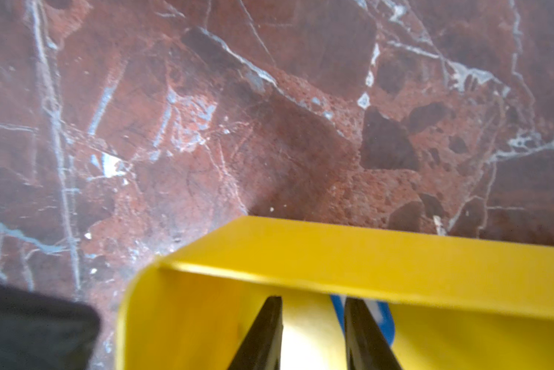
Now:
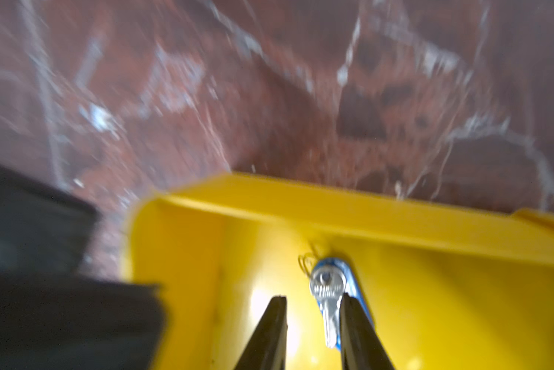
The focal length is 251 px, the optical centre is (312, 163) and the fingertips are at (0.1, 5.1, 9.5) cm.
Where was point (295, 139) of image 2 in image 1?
[316, 174]
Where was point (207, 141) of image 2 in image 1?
[221, 182]
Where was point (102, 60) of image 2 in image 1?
[114, 107]
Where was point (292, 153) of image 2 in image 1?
[314, 189]
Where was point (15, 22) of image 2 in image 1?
[33, 78]
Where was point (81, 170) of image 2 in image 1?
[90, 221]
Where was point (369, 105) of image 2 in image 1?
[396, 130]
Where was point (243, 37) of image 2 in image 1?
[256, 71]
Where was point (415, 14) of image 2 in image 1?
[438, 30]
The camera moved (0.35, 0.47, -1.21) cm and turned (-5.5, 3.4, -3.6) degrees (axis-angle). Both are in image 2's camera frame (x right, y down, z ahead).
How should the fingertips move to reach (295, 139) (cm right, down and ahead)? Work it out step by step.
In image 1: (316, 174)
Lens distortion: small, but non-square pixels can throw off triangulation
Depth: about 12.6 cm
Right of the camera = (x - centre x) * depth / focal length = (295 - 312) * 12.6 / 251 = -0.9 cm
Down from the camera = (y - centre y) * depth / focal length = (139 - 163) * 12.6 / 251 = -1.2 cm
Offset = (right, down, depth) - fingertips = (-0.9, -1.2, 12.6) - (0.1, 5.1, 9.5) = (-1.0, -6.3, 3.1) cm
Between the fingers? no
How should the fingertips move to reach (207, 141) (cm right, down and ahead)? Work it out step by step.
In image 1: (221, 182)
Lens distortion: small, but non-square pixels can throw off triangulation
Depth: about 12.5 cm
Right of the camera = (x - centre x) * depth / focal length = (207 - 312) * 12.5 / 251 = -5.2 cm
Down from the camera = (y - centre y) * depth / focal length = (141 - 163) * 12.5 / 251 = -1.1 cm
Offset = (right, down, depth) - fingertips = (-5.2, -1.1, 12.5) - (0.1, 5.1, 9.5) = (-5.3, -6.2, 3.0) cm
Between the fingers? no
